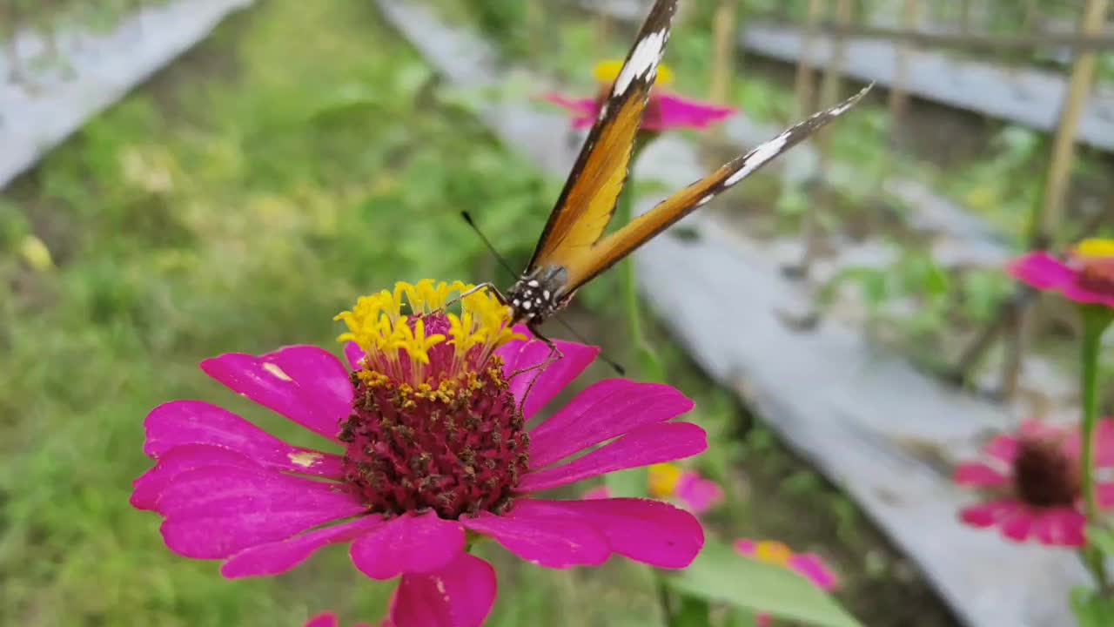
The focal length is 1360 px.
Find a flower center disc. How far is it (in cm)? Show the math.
Pixel: (432, 404)
Opposite edges: (421, 281), (444, 518)
Size in pixels = sqrt((444 - 421)^2 + (518 - 281)^2) = 238 px
Real size: about 2.5 cm
Depth = focal length * real size / size in pixels = 1360 * 2.5 / 238 = 14.3 cm
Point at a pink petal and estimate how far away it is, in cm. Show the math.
Pixel: (243, 509)
Opposite edges: (165, 515), (359, 502)
Size in pixels = sqrt((359 - 165)^2 + (515 - 502)^2) = 194 px
Real size: about 1.7 cm
Depth = focal length * real size / size in pixels = 1360 * 1.7 / 194 = 11.9 cm
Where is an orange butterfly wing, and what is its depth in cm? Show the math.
Pixel: (692, 198)
Opposite edges: (567, 276), (872, 84)
Size in pixels = sqrt((872 - 567)^2 + (276 - 84)^2) = 360 px
Real size: about 3.6 cm
Depth = focal length * real size / size in pixels = 1360 * 3.6 / 360 = 13.6 cm
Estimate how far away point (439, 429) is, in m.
0.141
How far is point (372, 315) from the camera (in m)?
0.140
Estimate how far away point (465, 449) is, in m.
0.140
